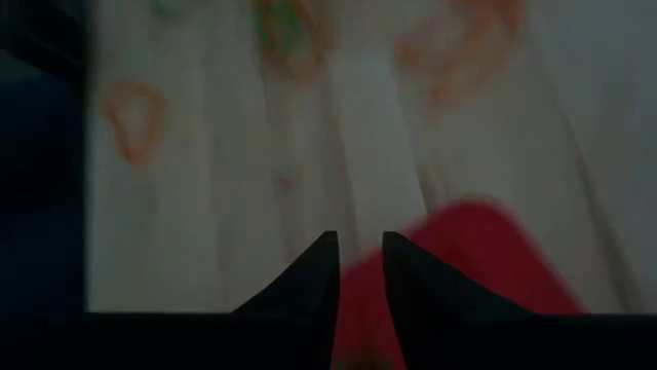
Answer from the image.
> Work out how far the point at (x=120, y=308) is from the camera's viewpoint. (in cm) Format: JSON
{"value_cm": 22.5}
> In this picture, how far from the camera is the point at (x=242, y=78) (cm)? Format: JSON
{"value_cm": 24.9}
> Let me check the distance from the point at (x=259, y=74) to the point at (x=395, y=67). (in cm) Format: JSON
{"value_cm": 9.9}
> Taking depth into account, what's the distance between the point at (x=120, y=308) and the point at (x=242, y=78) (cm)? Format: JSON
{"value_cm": 18.2}
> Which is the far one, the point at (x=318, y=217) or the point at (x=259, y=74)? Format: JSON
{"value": "point at (x=259, y=74)"}
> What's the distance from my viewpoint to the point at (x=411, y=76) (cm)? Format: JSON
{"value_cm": 22.3}
